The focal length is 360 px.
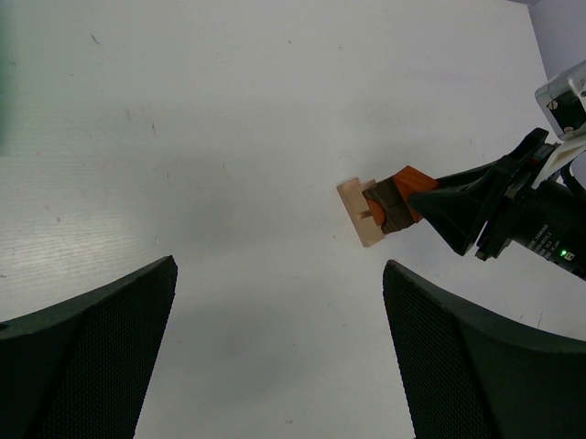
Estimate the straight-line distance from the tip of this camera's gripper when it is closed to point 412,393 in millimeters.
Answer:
68

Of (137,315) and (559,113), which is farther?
(559,113)

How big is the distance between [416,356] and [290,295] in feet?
1.069

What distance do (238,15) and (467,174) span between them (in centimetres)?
34.5

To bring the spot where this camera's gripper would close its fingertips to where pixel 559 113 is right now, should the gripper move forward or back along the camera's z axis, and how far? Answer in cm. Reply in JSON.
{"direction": "forward", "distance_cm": 8.5}

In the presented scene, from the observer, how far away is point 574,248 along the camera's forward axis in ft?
0.852

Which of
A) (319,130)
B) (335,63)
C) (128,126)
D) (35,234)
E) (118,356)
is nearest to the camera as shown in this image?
(118,356)

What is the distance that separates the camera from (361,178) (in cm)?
49.9

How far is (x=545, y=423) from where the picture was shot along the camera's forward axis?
57 millimetres

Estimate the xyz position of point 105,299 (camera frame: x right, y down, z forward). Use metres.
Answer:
(-0.051, 0.021, 0.097)

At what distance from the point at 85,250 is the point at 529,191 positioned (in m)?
0.389

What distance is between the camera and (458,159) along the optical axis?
590 mm

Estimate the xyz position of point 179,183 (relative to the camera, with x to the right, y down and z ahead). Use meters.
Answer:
(-0.123, -0.042, 0.394)

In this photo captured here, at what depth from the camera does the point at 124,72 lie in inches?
15.27

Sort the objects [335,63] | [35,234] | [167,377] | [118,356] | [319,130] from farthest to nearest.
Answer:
[335,63]
[319,130]
[167,377]
[35,234]
[118,356]

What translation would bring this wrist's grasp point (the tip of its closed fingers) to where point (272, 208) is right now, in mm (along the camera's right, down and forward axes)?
(-17, -33, 286)

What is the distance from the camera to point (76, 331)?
82mm

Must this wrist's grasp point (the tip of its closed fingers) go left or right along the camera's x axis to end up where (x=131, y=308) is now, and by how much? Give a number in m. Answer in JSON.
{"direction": "left", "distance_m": 0.043}

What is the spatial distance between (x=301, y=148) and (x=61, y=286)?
307 millimetres

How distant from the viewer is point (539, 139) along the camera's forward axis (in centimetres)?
28.2

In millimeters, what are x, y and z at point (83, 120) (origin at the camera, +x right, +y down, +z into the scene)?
(-213, -104, 363)

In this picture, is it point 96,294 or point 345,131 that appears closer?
point 96,294

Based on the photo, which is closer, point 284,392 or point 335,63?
point 284,392

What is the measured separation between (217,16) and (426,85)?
0.346m

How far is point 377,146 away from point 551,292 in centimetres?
43.2

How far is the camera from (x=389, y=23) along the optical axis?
0.574 meters

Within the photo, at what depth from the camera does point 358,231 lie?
479 mm
